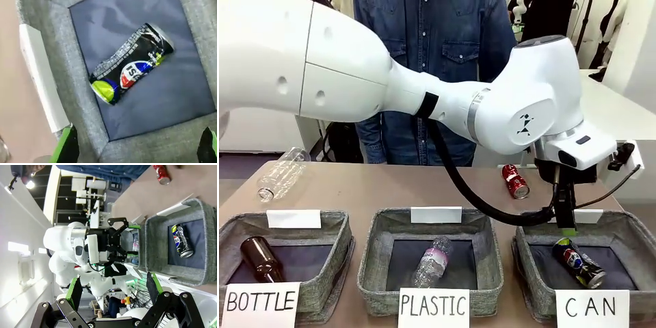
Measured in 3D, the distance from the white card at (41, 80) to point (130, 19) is 6 inches.
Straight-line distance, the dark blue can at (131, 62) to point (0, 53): 9 inches.
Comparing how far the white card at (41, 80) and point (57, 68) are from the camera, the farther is point (57, 68).
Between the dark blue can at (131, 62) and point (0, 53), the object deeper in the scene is point (0, 53).
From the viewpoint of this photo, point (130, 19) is 12 inches away.
